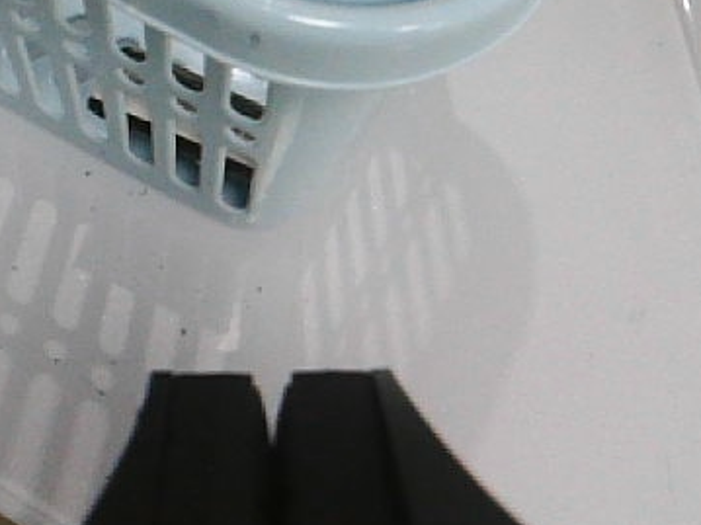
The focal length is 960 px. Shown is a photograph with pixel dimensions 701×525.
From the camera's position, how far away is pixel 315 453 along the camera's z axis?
0.324 ft

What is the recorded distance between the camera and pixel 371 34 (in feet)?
0.635

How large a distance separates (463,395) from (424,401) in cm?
1.5

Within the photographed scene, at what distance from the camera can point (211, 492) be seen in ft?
0.292

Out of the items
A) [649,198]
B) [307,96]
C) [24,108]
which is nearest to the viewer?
[307,96]

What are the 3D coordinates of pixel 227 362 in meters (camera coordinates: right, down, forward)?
(-0.045, 0.036, 0.354)

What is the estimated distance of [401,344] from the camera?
370 millimetres

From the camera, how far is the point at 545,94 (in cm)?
42.4

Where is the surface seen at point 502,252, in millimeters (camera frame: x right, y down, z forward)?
(60, -4, 392)

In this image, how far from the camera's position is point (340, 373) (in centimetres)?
11.5

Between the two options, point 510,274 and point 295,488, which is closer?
point 295,488

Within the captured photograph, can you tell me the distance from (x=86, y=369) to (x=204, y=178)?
3.18 inches

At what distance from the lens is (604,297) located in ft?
1.293

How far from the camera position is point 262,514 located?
0.089 meters

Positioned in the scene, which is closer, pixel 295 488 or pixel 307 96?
pixel 295 488

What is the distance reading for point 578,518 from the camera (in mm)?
360

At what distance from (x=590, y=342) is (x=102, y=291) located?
0.615 feet

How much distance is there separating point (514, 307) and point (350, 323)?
6.6cm

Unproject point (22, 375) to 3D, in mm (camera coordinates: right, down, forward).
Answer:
(-116, 40, 336)

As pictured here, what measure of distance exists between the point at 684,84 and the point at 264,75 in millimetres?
292

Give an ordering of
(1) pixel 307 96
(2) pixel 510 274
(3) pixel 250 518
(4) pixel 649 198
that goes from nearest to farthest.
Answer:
(3) pixel 250 518
(1) pixel 307 96
(2) pixel 510 274
(4) pixel 649 198

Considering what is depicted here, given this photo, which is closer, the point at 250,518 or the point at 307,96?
the point at 250,518

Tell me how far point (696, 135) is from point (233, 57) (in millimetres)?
287
